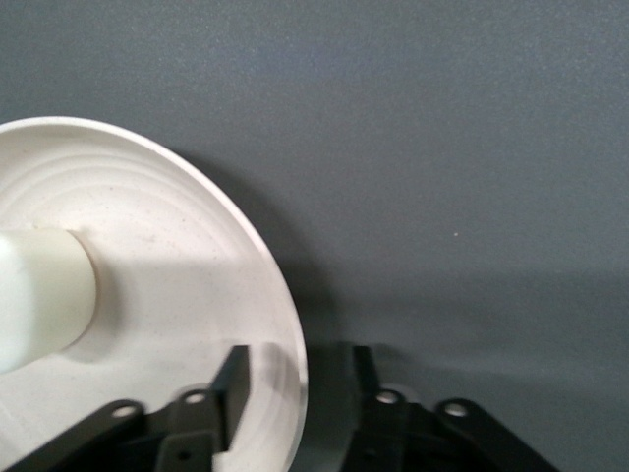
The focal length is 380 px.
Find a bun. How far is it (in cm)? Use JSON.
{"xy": [39, 294], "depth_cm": 13.8}
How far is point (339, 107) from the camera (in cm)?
15.1
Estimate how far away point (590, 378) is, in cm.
15.3
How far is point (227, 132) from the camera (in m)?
0.16
